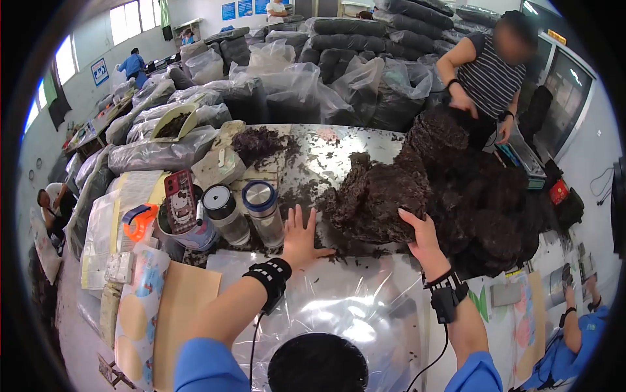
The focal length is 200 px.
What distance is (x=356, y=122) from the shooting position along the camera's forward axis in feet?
5.326

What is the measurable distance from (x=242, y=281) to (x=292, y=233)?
0.194 m

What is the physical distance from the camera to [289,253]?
0.431 m

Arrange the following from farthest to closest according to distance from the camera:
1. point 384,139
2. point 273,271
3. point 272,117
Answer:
1. point 272,117
2. point 384,139
3. point 273,271

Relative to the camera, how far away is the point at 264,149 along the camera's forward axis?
0.638 m

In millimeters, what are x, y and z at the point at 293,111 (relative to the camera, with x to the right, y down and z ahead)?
(-188, -629, 1191)

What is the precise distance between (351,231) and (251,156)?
1.339ft

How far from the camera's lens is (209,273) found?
422 mm

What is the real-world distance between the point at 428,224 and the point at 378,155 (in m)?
0.416

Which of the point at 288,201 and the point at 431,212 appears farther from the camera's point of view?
the point at 288,201

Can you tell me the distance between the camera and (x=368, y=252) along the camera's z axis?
526 millimetres

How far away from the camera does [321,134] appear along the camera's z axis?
2.522 ft

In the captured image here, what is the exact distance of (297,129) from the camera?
30.66 inches

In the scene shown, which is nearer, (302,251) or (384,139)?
(302,251)

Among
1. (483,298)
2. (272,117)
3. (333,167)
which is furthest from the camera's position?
(272,117)

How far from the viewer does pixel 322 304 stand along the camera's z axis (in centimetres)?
44.2

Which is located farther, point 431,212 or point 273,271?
point 431,212

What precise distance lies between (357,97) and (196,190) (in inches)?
61.27

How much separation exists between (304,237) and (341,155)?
1.236 ft

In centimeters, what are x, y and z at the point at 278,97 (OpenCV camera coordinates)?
(-29.1, -74.1, 118.2)

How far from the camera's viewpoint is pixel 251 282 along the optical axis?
0.968 feet

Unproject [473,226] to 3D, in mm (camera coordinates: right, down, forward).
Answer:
(441, 55, 459)

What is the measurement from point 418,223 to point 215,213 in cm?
40.2
